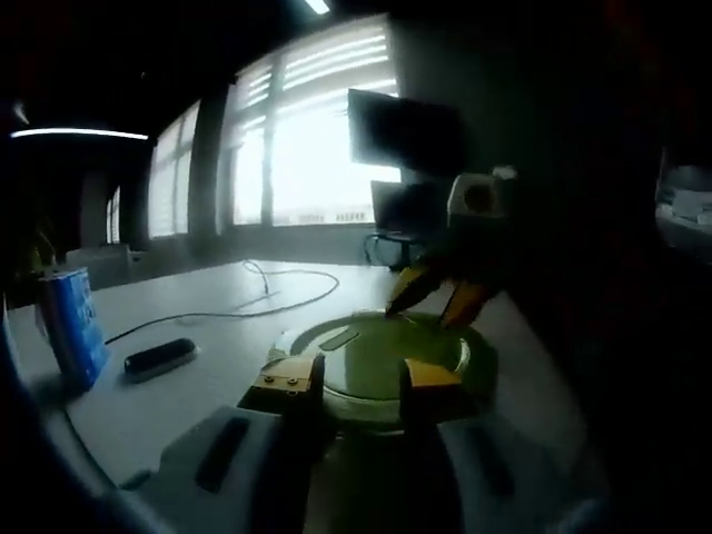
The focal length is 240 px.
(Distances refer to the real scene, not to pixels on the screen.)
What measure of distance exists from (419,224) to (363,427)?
1.079 meters

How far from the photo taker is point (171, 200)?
2.385 metres

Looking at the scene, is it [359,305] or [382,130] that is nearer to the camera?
[359,305]

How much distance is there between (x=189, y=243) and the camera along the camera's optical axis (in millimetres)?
2230

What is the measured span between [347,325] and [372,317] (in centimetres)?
2.7

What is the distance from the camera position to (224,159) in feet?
6.339

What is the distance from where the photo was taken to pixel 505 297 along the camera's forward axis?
49.6 centimetres

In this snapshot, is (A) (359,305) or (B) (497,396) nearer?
(B) (497,396)

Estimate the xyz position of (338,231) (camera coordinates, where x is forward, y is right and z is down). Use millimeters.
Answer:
(1587, -159, -181)

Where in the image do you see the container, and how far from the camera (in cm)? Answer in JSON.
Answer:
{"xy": [373, 384], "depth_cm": 12.4}

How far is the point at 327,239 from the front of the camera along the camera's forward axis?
5.332 feet

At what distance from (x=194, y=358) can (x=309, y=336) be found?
0.204m

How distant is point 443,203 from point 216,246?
2099mm

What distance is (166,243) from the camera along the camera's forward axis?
2.469 metres

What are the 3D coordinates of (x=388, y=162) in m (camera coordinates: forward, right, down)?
(0.952, 0.115, -0.412)

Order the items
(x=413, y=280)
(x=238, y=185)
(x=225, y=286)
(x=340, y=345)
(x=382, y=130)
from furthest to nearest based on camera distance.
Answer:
(x=238, y=185), (x=382, y=130), (x=225, y=286), (x=413, y=280), (x=340, y=345)

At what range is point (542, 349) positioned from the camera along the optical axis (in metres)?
0.242

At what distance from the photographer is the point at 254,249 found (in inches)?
74.45
